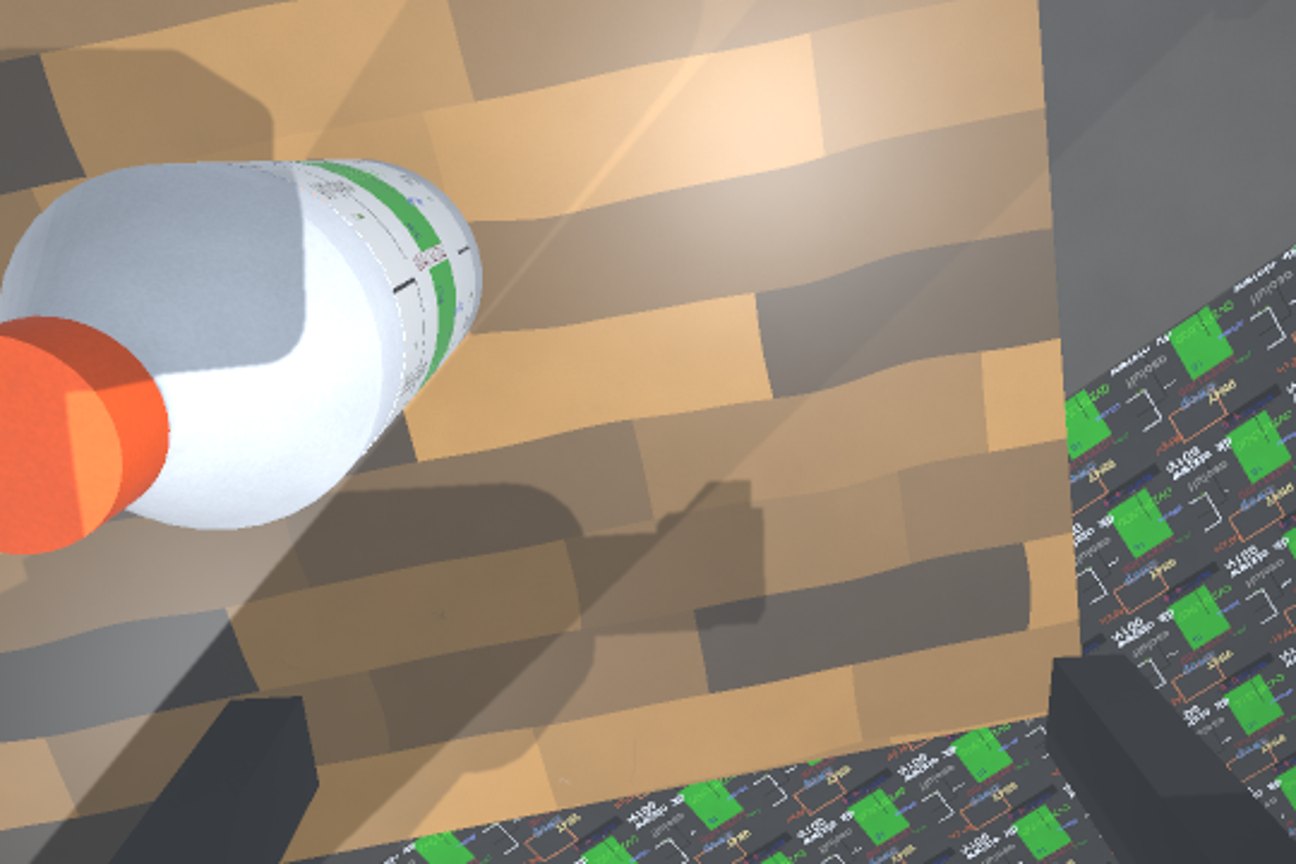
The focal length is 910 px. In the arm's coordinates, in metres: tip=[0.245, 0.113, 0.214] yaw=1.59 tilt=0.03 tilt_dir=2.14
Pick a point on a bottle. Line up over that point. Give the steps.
Bottle: pixel (188, 349)
Where the gripper would land: (649, 395)
Gap right in the image: about -0.071 m
Gap up in the image: about 0.052 m
Image right, in the arm's axes = (cos(yaw), sin(yaw)) = (cos(1.59), sin(1.59)) = (-0.019, 1.000)
Image up, in the arm's axes = (-sin(yaw), cos(yaw)) = (-1.000, -0.019)
Move = gap right * image right + gap up * image up = -0.071 * (-0.019, 1.000) + 0.052 * (-1.000, -0.019) = (-0.051, -0.072) m
Goal = tip + move = (0.245, 0.113) + (-0.051, -0.072) = (0.194, 0.041) m
Distance to move = sqrt((-0.051)^2 + (-0.072)^2) = 0.088 m
Lined up already (within 0.02 m)? 0.088 >= 0.02, so no
